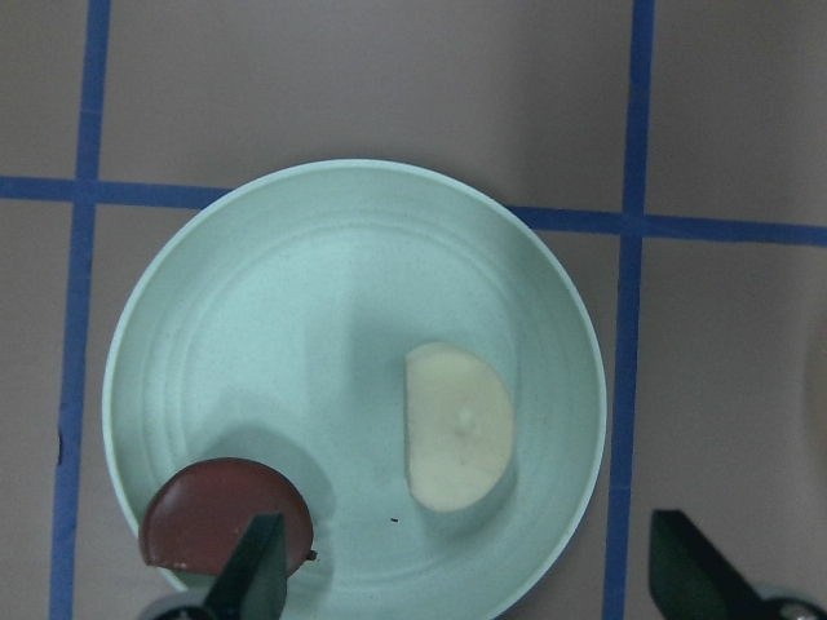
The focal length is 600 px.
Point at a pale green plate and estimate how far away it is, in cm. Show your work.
Position in the image: (268, 328)
Opposite edges: (104, 390), (604, 390)
Apparent size = 604 − 104 = 500 px
True size ≈ 19.7 cm
Depth = focal length × true size / apparent size = 600 × 19.7 / 500 = 23.6 cm
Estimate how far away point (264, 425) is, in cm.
25.6
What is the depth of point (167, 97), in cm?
25.8
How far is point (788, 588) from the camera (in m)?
0.269
